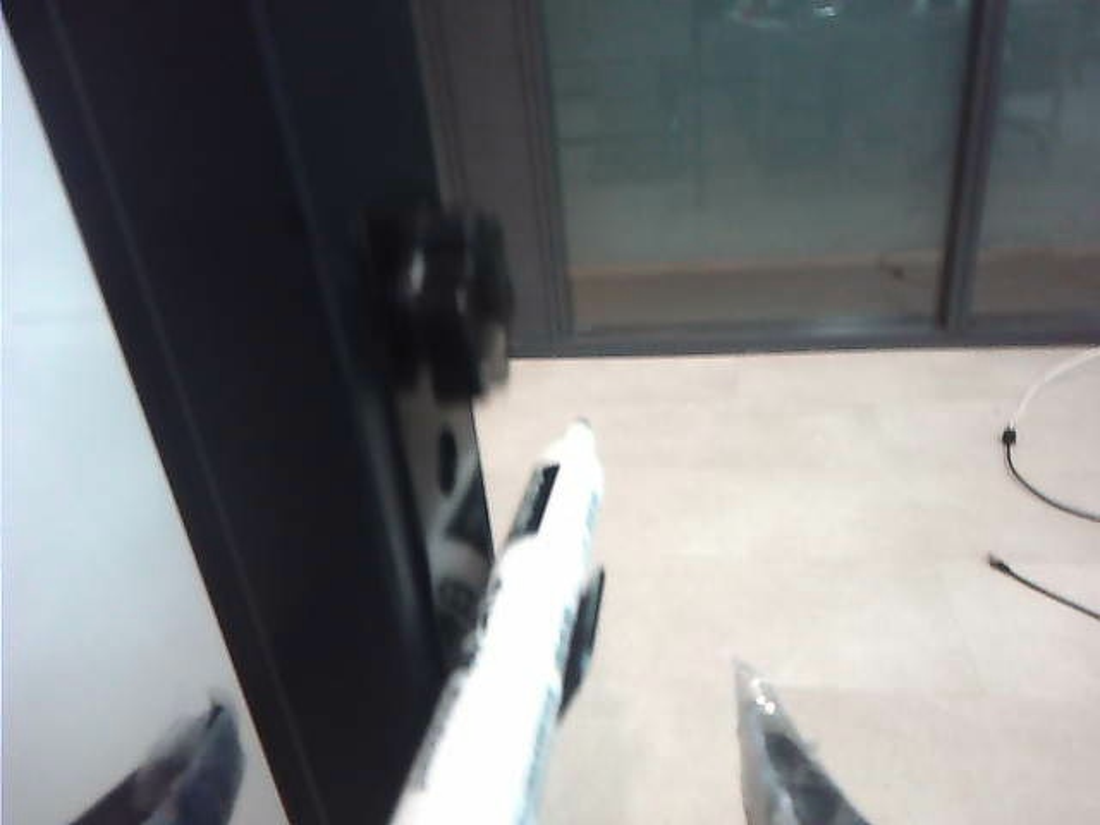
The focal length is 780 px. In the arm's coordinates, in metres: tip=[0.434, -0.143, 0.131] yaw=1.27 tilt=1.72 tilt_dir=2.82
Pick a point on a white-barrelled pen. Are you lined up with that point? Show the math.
White-barrelled pen: at (526, 635)
Where the gripper would land, going straight down: (486, 714)
Gap right in the image ≈ 0.004 m
Gap up in the image ≈ 0.010 m
Image right, in the arm's axes = (cos(yaw), sin(yaw)) = (cos(1.27), sin(1.27)) = (0.296, 0.955)
Image up, in the arm's axes = (-sin(yaw), cos(yaw)) = (-0.955, 0.296)
Move = gap right × image right + gap up × image up = 0.004 × (0.296, 0.955) + 0.010 × (-0.955, 0.296) = (-0.008, 0.007) m
Goal = tip + move = (0.434, -0.143) + (-0.008, 0.007) = (0.426, -0.136) m
Distance to move = √((-0.008)² + 0.007²) = 0.011 m
Lined up (within 0.02 m)? 0.011 < 0.02, so yes
